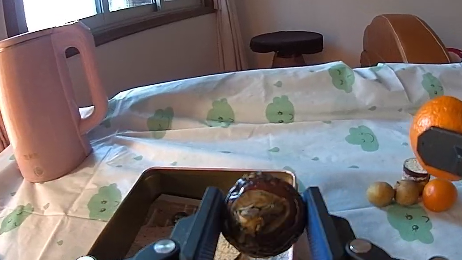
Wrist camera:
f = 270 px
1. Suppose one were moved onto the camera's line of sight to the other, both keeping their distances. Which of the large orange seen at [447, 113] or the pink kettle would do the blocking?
the large orange
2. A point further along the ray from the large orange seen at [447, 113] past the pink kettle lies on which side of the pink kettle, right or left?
left
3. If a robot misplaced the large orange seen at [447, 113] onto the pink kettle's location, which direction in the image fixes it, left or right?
right
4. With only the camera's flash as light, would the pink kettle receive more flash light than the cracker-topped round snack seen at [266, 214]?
no
